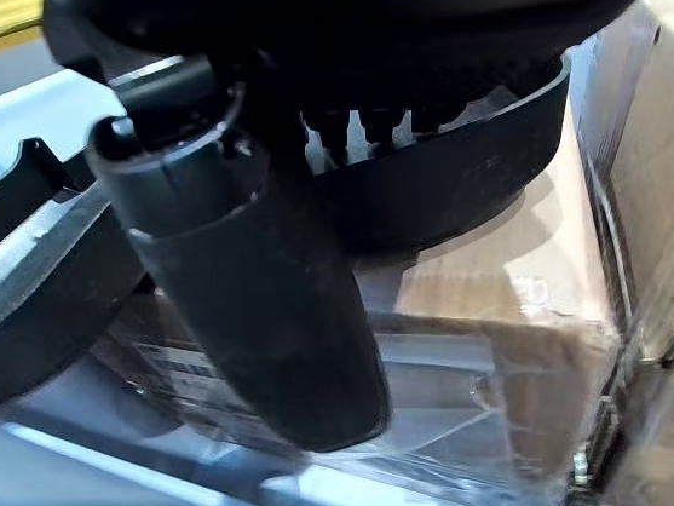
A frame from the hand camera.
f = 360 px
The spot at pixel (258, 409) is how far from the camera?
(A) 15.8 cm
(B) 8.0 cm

B

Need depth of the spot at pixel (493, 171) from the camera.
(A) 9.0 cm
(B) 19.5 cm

A

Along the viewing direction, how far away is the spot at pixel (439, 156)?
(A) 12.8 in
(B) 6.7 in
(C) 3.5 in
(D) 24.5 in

C

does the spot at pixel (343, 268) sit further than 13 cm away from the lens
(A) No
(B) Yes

A

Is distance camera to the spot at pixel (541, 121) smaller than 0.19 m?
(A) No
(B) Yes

B

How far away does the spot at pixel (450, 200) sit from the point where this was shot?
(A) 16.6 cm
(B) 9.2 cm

B

